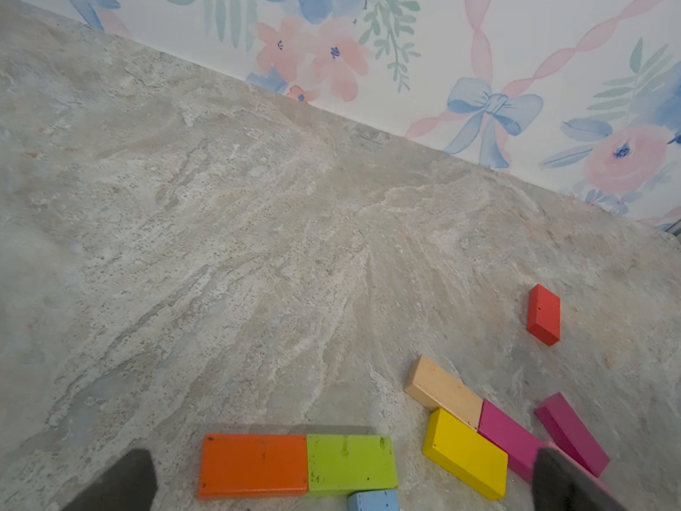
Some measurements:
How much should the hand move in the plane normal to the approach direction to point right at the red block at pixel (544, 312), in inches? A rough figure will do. The sideways and vertical offset from the gripper's axis to the red block at pixel (544, 312) is 8 in to the right and 6 in down.
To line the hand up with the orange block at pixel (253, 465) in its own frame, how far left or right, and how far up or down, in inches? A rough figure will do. The in-plane displacement from the gripper axis to the orange block at pixel (253, 465) amounts to 2 in to the left and 5 in down.
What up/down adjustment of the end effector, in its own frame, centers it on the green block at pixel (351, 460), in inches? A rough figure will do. For the arm to point straight at the green block at pixel (351, 460), its up/down shift in the gripper's frame is 5 in down.
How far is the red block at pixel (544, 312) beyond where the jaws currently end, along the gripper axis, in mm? Roughly 270 mm.
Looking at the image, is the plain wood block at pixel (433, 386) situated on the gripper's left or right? The answer is right.
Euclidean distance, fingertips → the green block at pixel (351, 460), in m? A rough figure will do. 0.17 m in a straight line.
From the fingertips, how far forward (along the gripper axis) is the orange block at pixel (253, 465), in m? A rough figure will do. Approx. 0.08 m.
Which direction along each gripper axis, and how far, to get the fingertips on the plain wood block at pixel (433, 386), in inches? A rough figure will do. It's 3 in to the right, 6 in down and 6 in forward.
